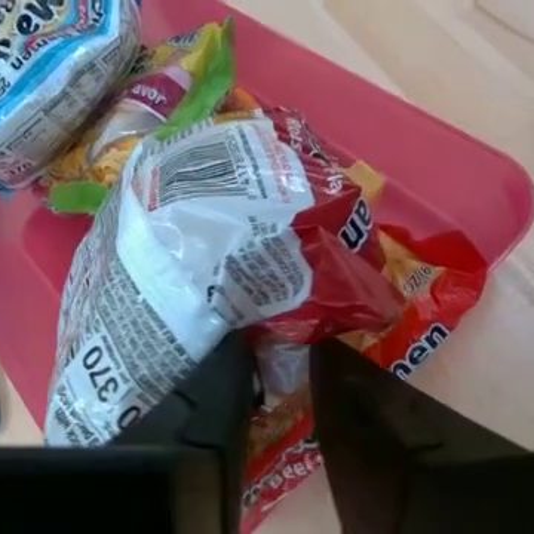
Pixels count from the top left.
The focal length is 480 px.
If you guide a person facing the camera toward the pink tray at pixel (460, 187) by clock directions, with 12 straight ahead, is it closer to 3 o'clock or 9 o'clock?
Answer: 9 o'clock
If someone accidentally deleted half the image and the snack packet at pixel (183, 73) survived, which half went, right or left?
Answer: right
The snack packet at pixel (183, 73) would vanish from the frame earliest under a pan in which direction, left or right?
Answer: right
